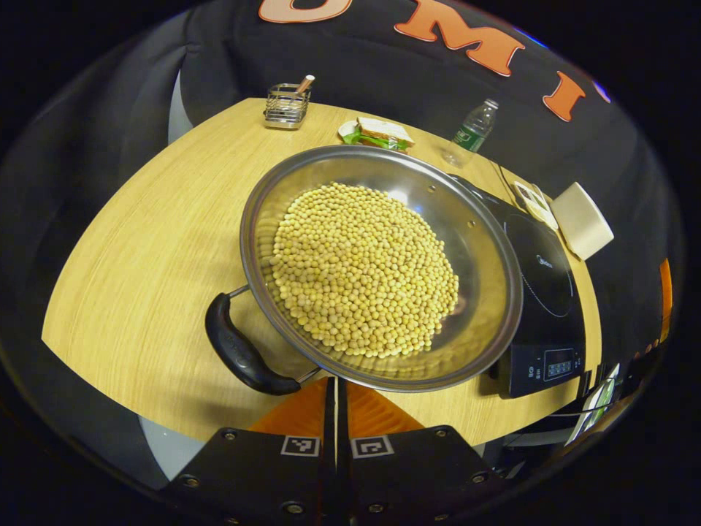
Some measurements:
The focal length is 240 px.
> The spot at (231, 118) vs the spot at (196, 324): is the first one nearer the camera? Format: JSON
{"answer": false}
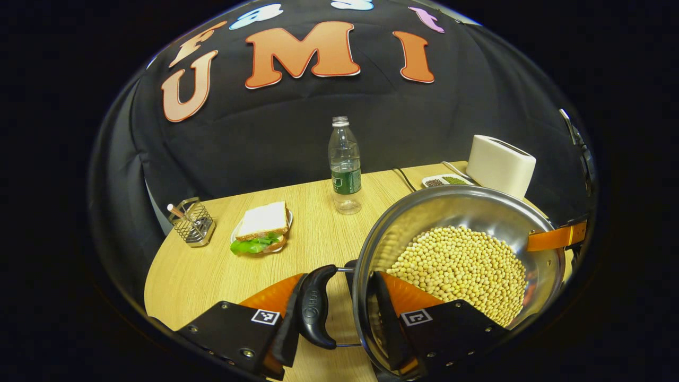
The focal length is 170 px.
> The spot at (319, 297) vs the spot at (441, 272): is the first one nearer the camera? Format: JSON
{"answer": true}
